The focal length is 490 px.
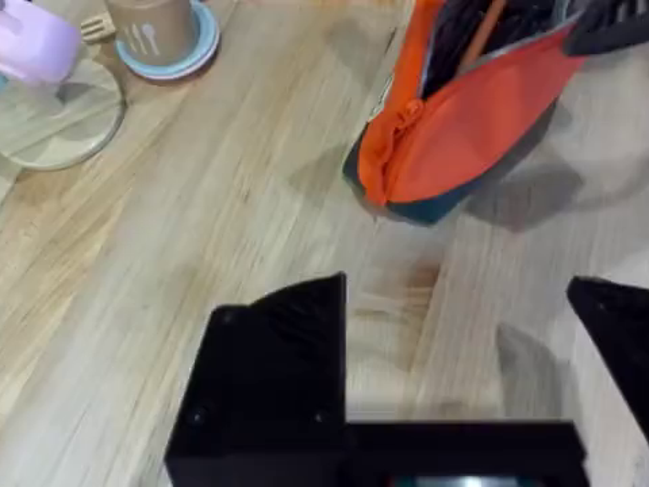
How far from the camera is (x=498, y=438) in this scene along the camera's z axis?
0.275 ft

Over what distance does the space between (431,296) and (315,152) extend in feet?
0.448

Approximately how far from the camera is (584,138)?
35.1 cm

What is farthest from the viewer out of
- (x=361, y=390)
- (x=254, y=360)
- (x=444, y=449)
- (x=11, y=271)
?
(x=11, y=271)

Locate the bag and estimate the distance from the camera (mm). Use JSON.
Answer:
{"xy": [468, 129], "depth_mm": 286}

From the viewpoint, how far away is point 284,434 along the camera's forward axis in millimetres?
93

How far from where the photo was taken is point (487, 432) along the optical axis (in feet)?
0.282

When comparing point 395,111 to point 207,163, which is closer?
point 395,111

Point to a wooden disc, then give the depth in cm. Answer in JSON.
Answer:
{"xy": [42, 111], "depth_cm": 38.7}

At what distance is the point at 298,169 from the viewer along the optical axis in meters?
0.362

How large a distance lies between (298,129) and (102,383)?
8.67 inches

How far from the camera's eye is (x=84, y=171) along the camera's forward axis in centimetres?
37.8

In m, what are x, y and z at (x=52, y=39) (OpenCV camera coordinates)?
(-0.159, -0.119, 0.296)

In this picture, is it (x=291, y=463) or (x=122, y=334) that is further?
(x=122, y=334)

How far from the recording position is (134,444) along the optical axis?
0.992 feet

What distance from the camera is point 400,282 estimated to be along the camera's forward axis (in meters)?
0.324

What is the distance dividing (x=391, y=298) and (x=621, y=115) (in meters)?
0.222

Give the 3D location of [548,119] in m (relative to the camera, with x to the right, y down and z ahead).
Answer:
(0.166, -0.092, 0.359)
